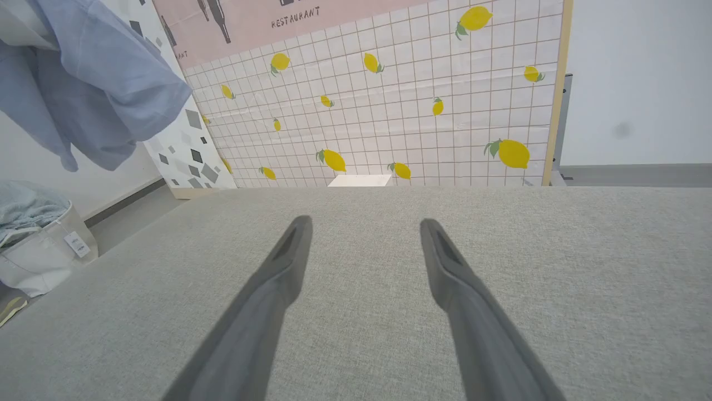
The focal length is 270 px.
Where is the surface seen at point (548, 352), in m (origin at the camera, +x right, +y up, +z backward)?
(0.114, -0.091, -0.161)

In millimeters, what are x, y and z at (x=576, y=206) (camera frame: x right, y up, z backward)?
(224, -6, -276)

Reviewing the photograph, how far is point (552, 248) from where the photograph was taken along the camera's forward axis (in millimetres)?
233

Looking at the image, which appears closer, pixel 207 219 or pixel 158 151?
pixel 207 219

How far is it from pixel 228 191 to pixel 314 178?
523mm

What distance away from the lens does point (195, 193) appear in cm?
138.1

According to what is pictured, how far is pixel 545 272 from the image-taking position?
0.212m

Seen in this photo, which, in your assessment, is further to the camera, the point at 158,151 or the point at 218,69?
the point at 158,151

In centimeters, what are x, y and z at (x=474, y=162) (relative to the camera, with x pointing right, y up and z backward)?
(33.3, 10.7, -77.5)

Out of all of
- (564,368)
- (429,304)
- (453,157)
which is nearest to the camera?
(564,368)

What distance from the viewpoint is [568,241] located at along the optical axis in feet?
0.773

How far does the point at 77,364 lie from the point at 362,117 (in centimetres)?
77.0

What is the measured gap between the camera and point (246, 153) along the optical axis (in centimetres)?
109.9

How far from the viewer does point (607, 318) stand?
0.171 meters

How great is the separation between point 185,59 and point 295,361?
114.4cm

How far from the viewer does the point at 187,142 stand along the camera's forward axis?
1193 mm

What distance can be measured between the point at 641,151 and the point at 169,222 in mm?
1185

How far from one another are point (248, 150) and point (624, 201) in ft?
3.592

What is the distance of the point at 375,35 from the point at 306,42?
205 mm

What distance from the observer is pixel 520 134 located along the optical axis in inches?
27.25

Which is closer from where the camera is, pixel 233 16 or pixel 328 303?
pixel 328 303

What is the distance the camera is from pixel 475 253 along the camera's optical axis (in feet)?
0.793

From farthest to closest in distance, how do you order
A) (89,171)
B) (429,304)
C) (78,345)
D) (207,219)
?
(89,171) > (207,219) > (78,345) > (429,304)
